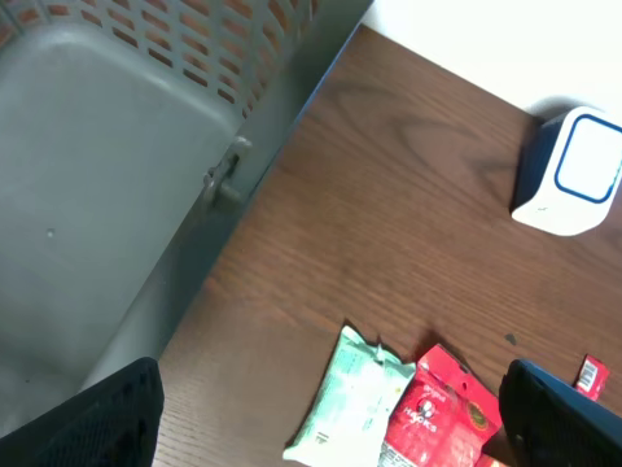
**Question:** Please estimate how far point x=210, y=165 lies from point x=425, y=444. I need it in mm. No need to be exact. Format: JSON
**Answer:** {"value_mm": 332}

**Question:** Estimate how far from the lens point x=18, y=206 is. I need it in mm. No need to be exact. Format: JSON
**Answer:** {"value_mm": 367}

**Question:** Please compute the straight-line distance between point x=446, y=388 and point x=35, y=301. I need it in mm. No need to be exact. Format: JSON
**Answer:** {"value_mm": 378}

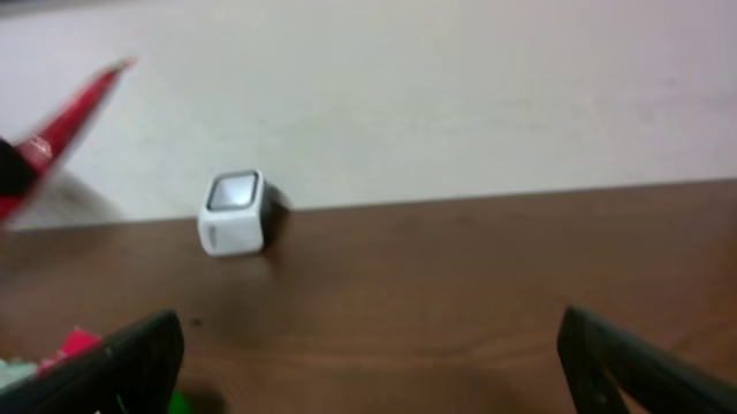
**Question:** Please estimate how far point x=686, y=84 lies from point x=439, y=314. I need it in mm. No need to be exact. Format: JSON
**Answer:** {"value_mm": 486}

**Question:** Estimate how far from the lens point x=439, y=314 is. I need it in mm. No need to be exact. Format: JSON
**Answer:** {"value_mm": 381}

**Question:** Please compute the straight-line distance between point x=553, y=280 and point x=150, y=358. I need it in mm. No need to be exact. Format: JSON
**Answer:** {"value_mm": 417}

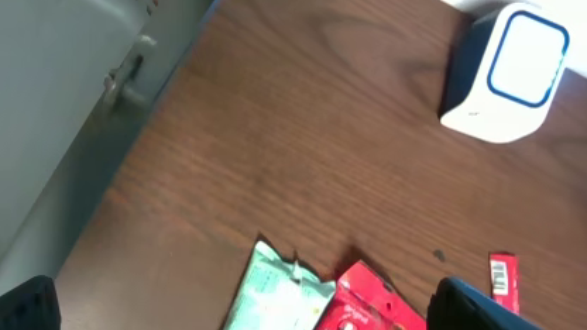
**Question:** Please estimate how far point x=315, y=213 lies from point x=333, y=294. I need it in mm. No need to be exact. Format: JSON
**Answer:** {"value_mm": 76}

**Question:** Estimate how far from the lens point x=62, y=86 is. I need it in mm. No need to be exact. Format: JSON
**Answer:** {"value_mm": 367}

**Question:** Please compute the straight-line distance between point x=208, y=318 and point x=267, y=35. I need it in mm. No need to be exact. Format: JSON
**Answer:** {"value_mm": 278}

